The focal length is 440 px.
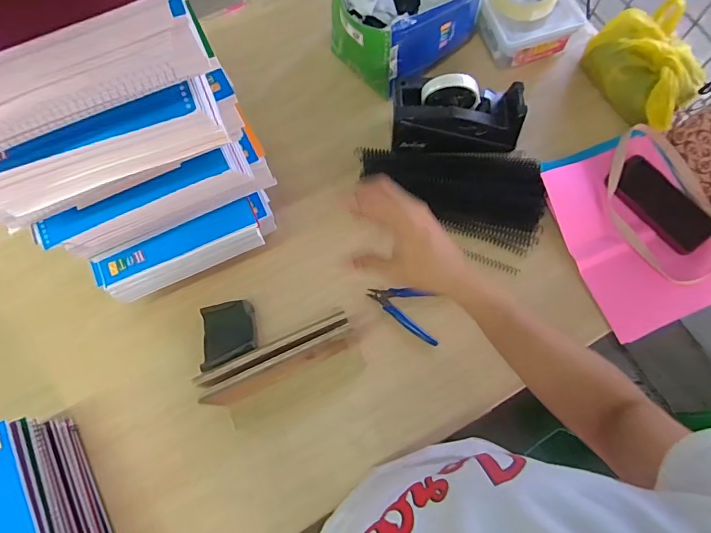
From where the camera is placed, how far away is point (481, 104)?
704mm

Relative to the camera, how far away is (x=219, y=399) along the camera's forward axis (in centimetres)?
52.3

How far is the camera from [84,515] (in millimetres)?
552

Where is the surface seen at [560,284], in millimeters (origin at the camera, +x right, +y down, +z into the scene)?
(311, 28, 663)

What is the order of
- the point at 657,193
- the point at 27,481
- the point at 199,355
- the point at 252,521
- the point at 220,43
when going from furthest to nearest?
the point at 220,43, the point at 657,193, the point at 199,355, the point at 252,521, the point at 27,481

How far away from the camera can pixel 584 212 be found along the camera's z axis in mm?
737

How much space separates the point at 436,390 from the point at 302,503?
0.240 m

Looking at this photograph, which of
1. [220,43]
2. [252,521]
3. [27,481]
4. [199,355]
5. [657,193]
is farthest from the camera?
[220,43]

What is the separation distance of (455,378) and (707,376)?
2.722 feet

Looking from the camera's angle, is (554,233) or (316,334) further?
(554,233)

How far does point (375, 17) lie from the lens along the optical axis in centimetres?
72.1

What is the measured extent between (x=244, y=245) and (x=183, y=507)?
0.358 meters

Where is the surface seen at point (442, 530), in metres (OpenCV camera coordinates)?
(0.051, 0.155, 0.255)

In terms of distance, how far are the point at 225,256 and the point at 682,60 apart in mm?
749

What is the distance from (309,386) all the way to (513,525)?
42.7 cm

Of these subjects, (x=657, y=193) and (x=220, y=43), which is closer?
(x=657, y=193)

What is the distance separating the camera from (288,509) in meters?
0.587

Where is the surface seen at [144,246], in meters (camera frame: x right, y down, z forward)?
(-0.269, -0.025, 0.578)

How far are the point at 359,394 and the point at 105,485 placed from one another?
1.186ft

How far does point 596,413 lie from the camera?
39.1cm

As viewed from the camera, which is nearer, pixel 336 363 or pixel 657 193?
pixel 336 363

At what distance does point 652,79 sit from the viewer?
2.297ft

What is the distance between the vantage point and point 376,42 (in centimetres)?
67.7
